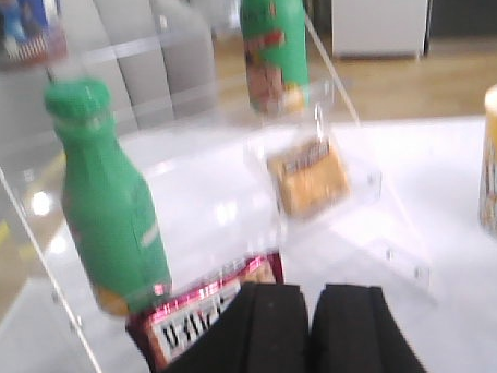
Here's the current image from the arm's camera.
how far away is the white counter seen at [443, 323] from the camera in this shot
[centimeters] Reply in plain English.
The white counter seen at [443, 323] is at a depth of 57.8 cm.
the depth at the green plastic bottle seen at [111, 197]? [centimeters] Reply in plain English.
Seen from the camera, the green plastic bottle seen at [111, 197] lies at a depth of 40.1 cm.
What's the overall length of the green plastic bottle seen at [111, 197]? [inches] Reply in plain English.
The actual length of the green plastic bottle seen at [111, 197] is close to 7.6 in.
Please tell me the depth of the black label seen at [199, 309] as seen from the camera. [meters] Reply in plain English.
Looking through the camera, the black label seen at [199, 309] is about 0.445 m away.
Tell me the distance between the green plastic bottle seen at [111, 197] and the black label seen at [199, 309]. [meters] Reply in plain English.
The distance from the green plastic bottle seen at [111, 197] to the black label seen at [199, 309] is 0.117 m.
